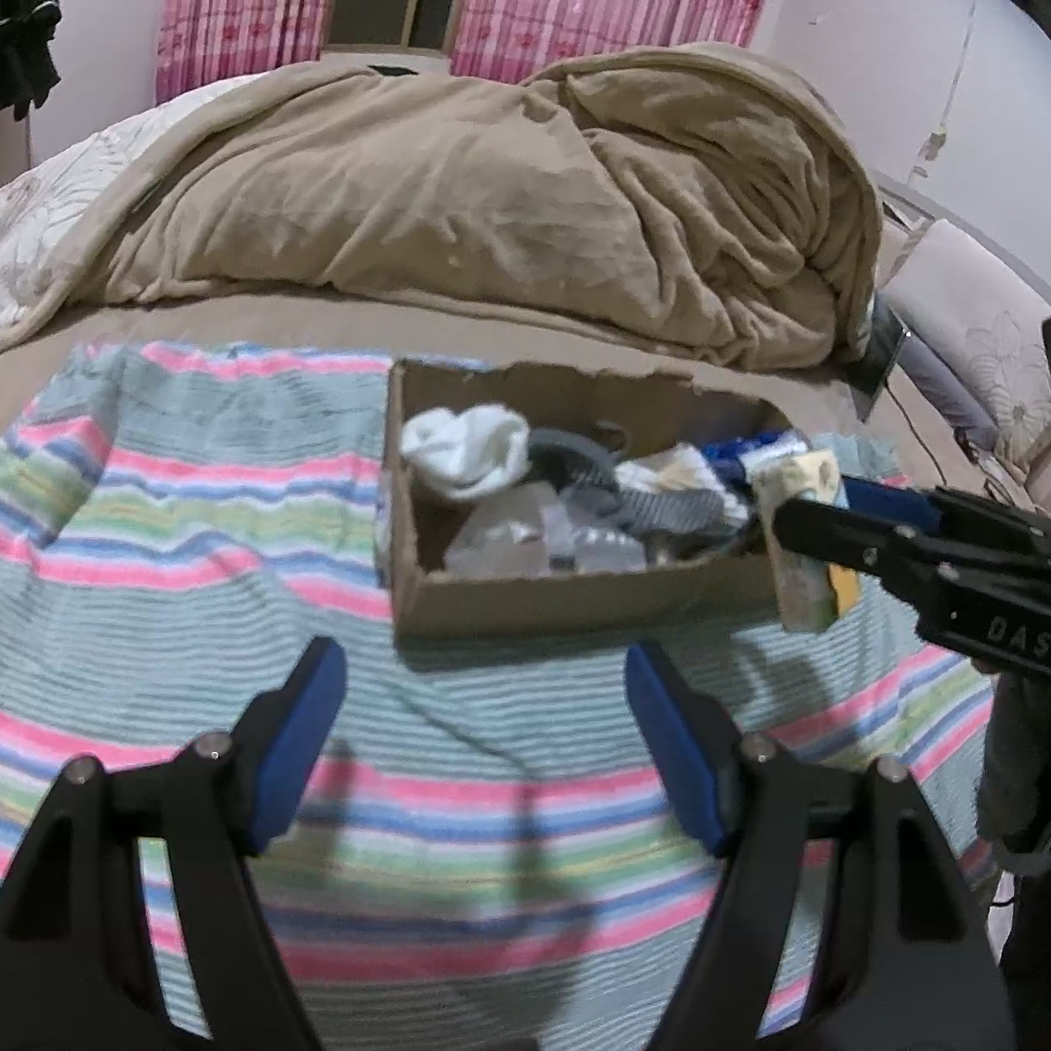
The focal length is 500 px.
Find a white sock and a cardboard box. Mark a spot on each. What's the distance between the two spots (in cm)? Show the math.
White sock: at (470, 452), depth ~ 18.6 cm
Cardboard box: at (566, 603), depth ~ 19.8 cm
Difference in the image plane ~ 7.1 cm
Depth difference = 19.8 - 18.6 = 1.2 cm
Distance = sqrt(difference in the image plane**2 + depth difference**2) = sqrt(7.1**2 + 1.2**2) = 7.2 cm
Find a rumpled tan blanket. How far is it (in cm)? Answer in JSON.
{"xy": [485, 187], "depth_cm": 38.9}
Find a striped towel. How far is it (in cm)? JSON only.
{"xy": [161, 583], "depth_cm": 21.2}
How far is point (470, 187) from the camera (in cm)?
38.7
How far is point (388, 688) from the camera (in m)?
0.196
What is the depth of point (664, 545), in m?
0.231
